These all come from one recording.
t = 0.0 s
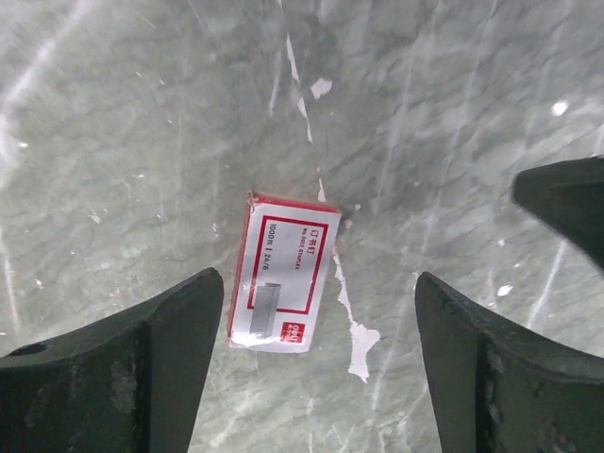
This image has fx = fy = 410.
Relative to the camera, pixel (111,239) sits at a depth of 176 millimetres.
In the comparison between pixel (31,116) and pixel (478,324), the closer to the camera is pixel (478,324).
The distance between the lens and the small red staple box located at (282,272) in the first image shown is 174 millimetres.
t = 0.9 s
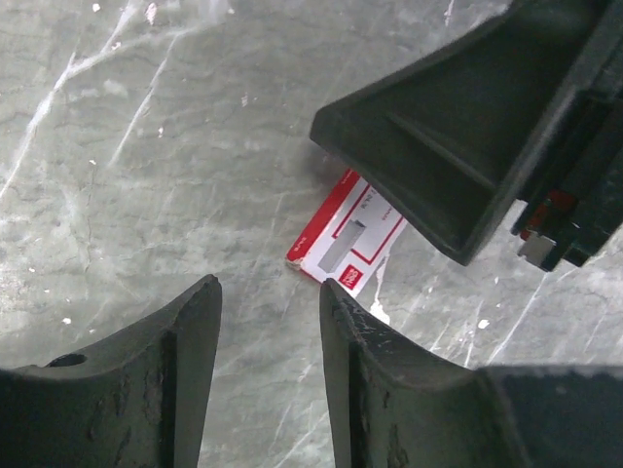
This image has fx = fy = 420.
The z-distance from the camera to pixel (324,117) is 156 millimetres.
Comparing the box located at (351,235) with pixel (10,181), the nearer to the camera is pixel (10,181).
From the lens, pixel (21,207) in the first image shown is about 168 millimetres away.
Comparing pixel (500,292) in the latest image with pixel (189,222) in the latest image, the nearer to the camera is pixel (189,222) in the latest image.
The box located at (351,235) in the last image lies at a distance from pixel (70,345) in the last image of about 135 millimetres.
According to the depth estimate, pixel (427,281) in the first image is 129 millimetres from the camera.
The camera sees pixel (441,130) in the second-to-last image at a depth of 177 millimetres.
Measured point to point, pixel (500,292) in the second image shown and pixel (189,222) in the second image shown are 198 millimetres apart.
